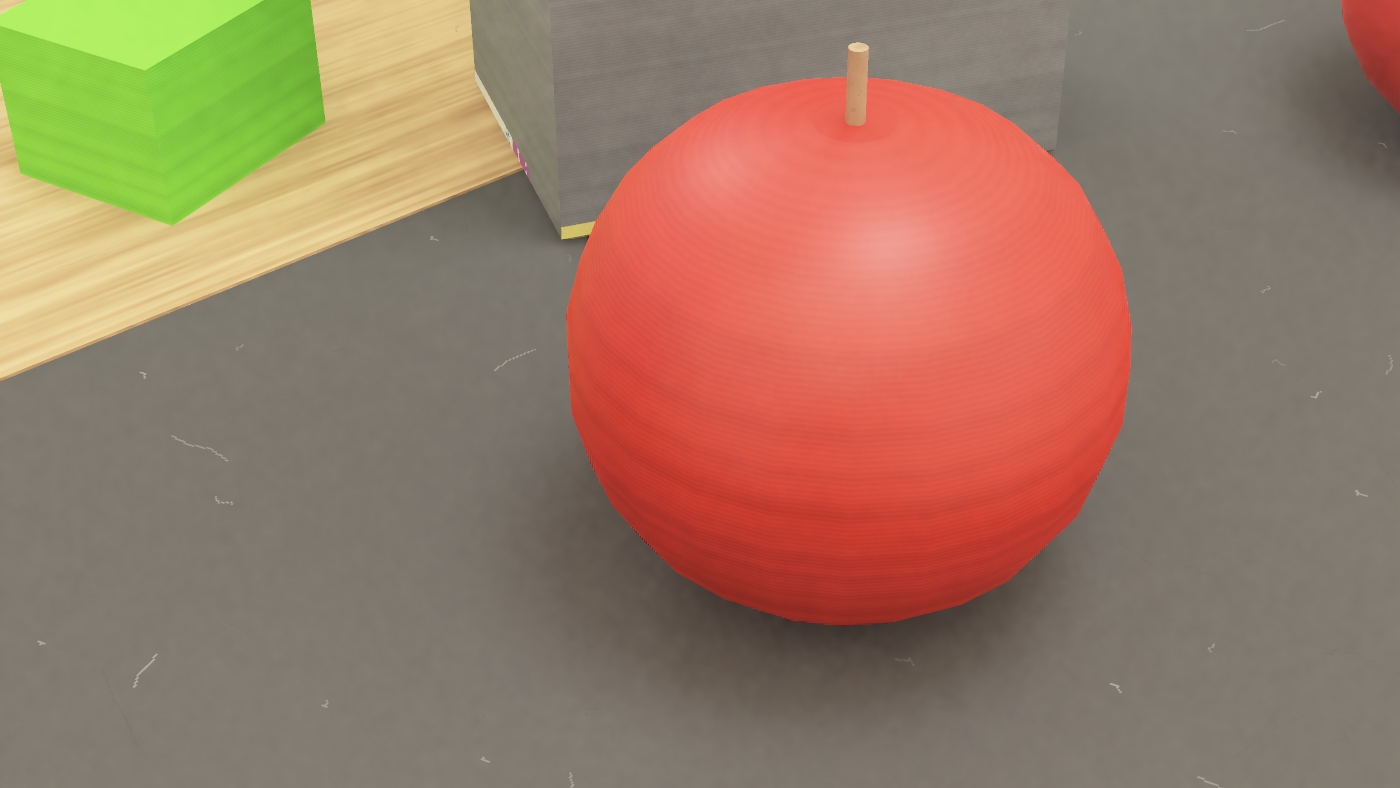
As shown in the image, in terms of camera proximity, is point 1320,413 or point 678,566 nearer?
point 678,566

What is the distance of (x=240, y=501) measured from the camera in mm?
317

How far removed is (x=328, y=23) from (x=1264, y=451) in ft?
0.713

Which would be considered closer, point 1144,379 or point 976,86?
point 1144,379

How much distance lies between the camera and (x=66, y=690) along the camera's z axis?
0.936ft

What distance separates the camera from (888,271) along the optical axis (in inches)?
9.91

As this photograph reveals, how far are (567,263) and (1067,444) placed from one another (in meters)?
0.129

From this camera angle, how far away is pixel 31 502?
317mm

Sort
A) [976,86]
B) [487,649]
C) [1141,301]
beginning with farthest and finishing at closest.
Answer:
[976,86] → [1141,301] → [487,649]

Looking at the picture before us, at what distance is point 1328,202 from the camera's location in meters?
0.384

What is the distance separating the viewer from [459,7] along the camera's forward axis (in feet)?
1.471

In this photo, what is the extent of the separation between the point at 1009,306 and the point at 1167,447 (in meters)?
0.081

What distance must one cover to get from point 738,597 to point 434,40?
0.196 meters

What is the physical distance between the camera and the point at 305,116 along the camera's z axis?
1.320ft

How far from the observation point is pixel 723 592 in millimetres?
277

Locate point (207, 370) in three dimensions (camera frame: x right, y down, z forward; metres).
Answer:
(-0.079, -0.004, 0.344)

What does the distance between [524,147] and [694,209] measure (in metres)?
0.132

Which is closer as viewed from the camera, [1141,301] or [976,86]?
[1141,301]

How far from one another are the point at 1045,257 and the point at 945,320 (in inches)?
0.68

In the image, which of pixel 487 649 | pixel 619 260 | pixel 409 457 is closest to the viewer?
pixel 619 260

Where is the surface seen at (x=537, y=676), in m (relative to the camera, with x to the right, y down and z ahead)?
(-0.022, 0.038, 0.287)

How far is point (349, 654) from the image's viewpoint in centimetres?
29.0

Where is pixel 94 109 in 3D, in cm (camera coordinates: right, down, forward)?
(-10.5, -4.9, 37.3)
